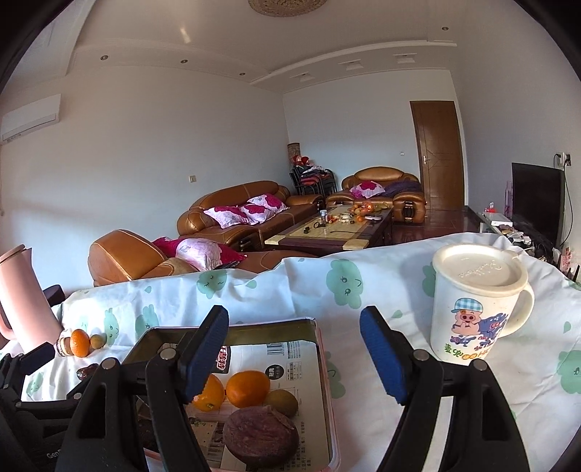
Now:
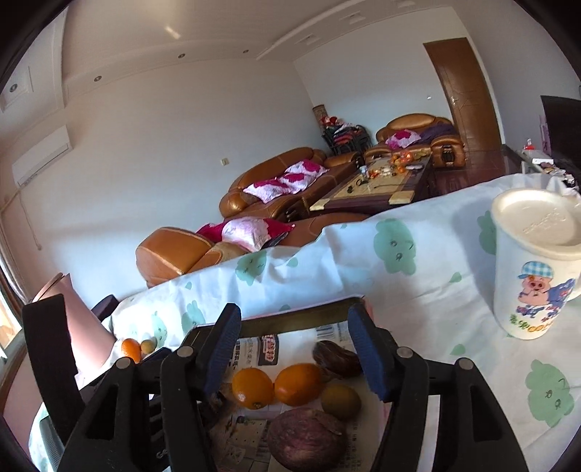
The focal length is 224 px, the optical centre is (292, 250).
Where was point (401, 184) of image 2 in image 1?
[357, 232]
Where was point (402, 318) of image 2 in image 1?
[346, 343]
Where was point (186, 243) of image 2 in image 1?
[141, 250]
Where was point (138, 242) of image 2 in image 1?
[95, 238]
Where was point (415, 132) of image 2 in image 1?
[381, 185]
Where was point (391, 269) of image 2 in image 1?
[339, 301]
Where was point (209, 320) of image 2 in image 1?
[163, 326]
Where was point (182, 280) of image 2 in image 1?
[141, 283]
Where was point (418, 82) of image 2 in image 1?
[395, 138]
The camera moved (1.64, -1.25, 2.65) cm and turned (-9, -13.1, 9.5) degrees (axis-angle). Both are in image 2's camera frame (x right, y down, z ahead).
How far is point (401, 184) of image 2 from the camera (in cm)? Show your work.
Same point in image 1: (357, 232)
Lens distortion: too large to triangulate
Depth by eye ~ 137.8 cm
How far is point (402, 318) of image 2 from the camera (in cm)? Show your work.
Same point in image 1: (346, 343)
Lens distortion: too large to triangulate
Depth by eye ~ 18.6 cm
